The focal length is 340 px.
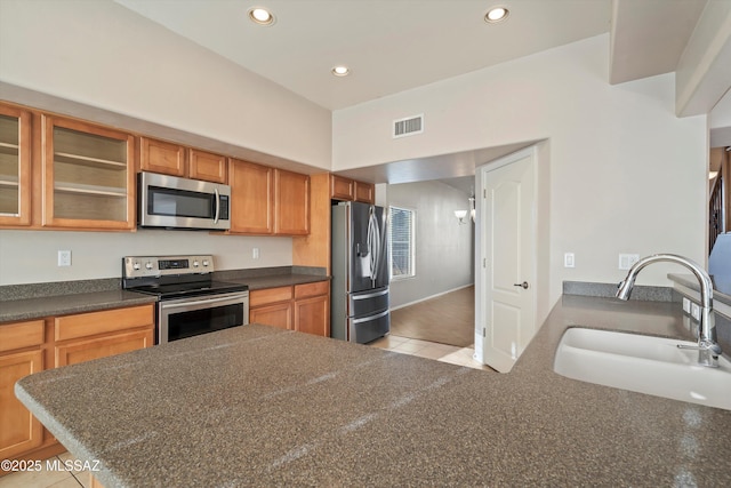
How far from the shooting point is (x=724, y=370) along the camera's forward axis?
1.10 metres

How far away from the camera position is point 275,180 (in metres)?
3.73

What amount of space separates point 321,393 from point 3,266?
2.70 m

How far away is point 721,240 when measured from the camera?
2.49 meters

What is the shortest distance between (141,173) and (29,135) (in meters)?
0.64

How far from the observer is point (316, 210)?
4125mm

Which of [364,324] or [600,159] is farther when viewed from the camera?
[364,324]

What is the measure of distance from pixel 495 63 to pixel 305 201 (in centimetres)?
242

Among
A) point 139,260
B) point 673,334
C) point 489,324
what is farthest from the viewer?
point 489,324

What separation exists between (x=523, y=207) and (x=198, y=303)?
9.47 feet

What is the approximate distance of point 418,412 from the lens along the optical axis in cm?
73

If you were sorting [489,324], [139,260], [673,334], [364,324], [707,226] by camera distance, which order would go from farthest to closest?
1. [364,324]
2. [489,324]
3. [139,260]
4. [707,226]
5. [673,334]

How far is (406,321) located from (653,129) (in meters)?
4.15

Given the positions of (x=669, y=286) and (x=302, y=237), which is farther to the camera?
(x=302, y=237)

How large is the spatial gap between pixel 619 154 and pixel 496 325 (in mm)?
1843

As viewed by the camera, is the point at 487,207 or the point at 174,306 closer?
the point at 174,306

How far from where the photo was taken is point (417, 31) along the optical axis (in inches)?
97.1

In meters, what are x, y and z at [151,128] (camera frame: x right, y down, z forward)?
(-1.61, -0.87, 2.54)

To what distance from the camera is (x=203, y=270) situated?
331cm

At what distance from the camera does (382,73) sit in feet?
10.1

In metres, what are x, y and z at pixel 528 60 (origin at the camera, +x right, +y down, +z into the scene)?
(1.33, -1.50, 2.76)

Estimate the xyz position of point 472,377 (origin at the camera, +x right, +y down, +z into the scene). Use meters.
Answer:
(0.29, 0.36, 0.92)

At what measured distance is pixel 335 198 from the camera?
417 cm
